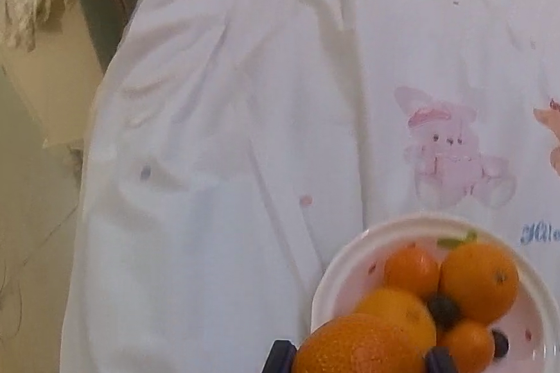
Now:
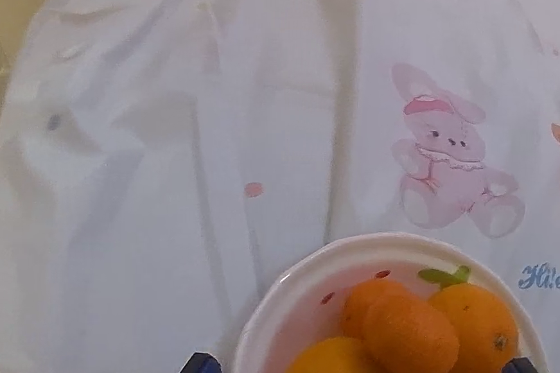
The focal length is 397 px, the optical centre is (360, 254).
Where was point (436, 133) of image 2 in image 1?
[436, 137]
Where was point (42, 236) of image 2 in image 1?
[155, 252]
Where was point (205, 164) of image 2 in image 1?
[267, 187]
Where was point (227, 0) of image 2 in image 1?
[253, 60]
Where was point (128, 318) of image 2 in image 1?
[230, 299]
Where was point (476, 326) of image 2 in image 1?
[480, 268]
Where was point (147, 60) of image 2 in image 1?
[205, 118]
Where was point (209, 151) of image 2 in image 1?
[268, 177]
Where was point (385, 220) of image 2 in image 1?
[406, 208]
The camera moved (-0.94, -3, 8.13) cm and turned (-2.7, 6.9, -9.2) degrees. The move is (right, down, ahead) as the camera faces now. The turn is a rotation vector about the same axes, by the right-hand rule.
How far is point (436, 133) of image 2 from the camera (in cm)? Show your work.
Same point in image 1: (436, 137)
Lens distortion: too large to triangulate
Depth by eye: about 29.7 cm
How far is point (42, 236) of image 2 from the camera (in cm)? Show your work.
Same point in image 1: (155, 252)
Lens distortion: too large to triangulate
Depth by eye: about 15.4 cm
